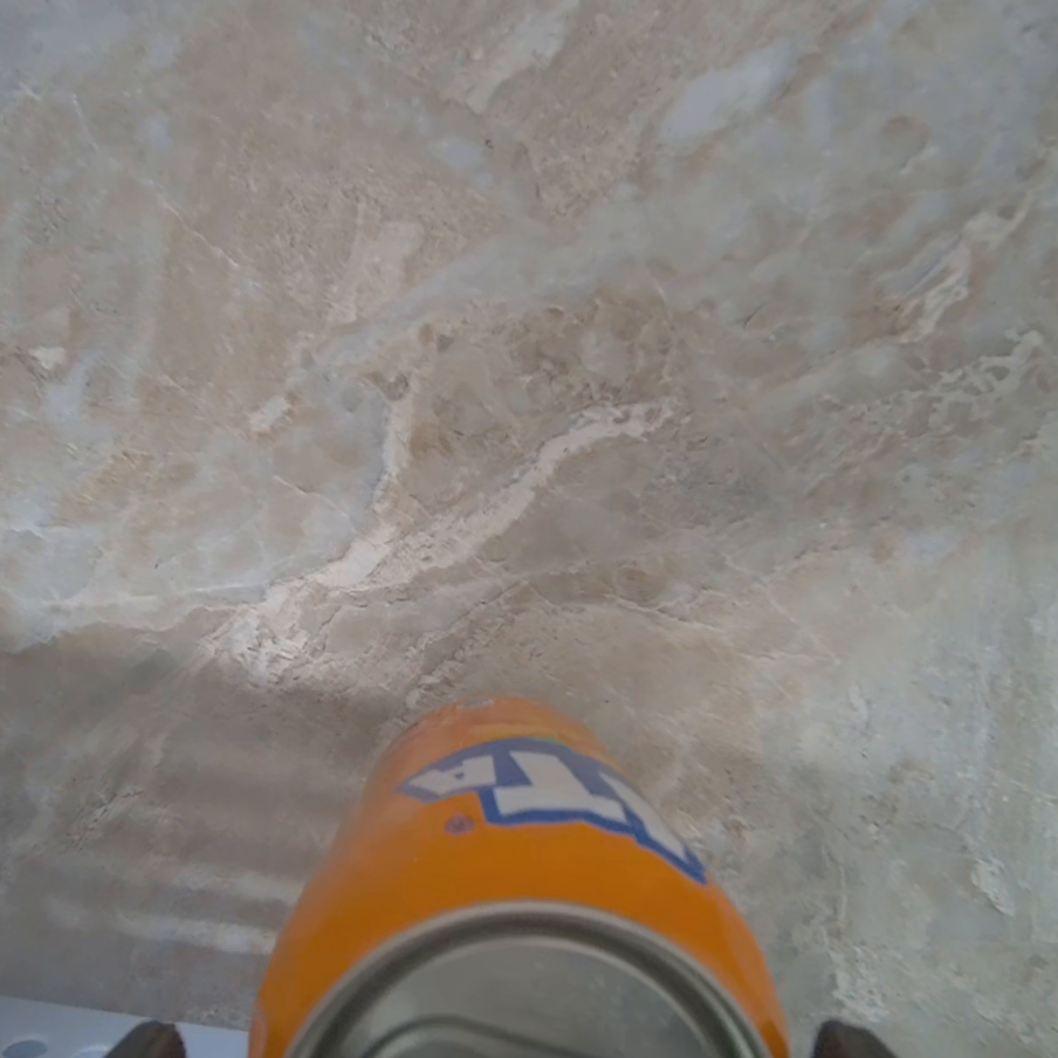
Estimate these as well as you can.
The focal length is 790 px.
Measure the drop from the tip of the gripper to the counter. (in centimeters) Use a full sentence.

To bring its tips level with the counter, the hand must descend 9.9 centimeters.

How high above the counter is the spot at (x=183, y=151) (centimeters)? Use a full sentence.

The spot at (x=183, y=151) is 0.0 centimeters above the counter.

